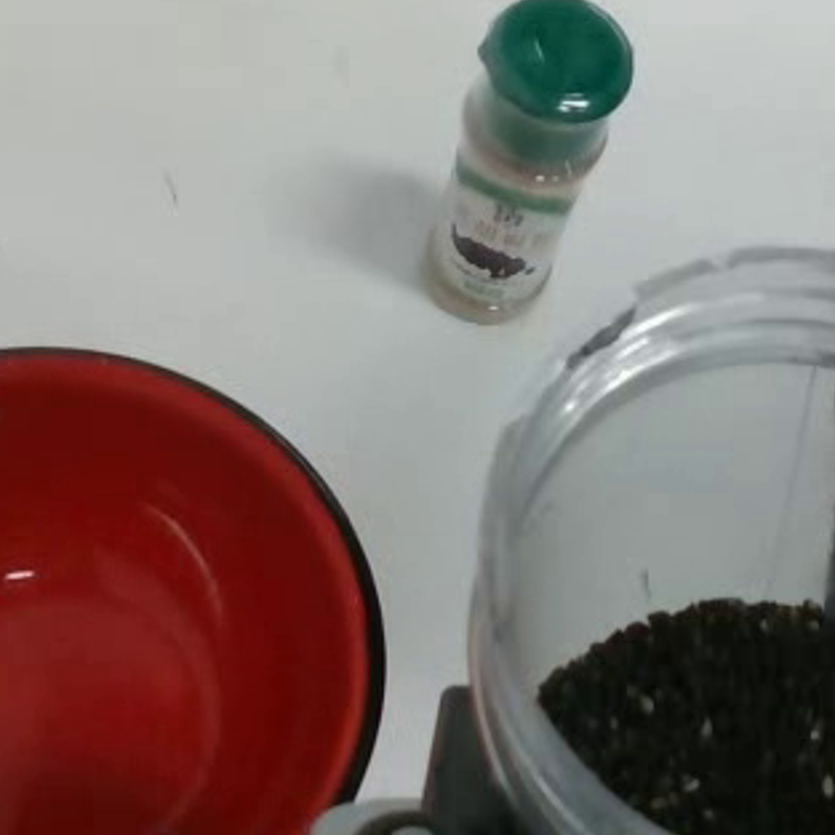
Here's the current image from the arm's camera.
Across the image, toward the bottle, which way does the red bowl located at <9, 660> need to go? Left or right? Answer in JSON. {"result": "right"}
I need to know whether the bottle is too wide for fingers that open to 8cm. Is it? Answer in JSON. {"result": false}
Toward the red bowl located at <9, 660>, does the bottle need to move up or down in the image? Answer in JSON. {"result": "down"}
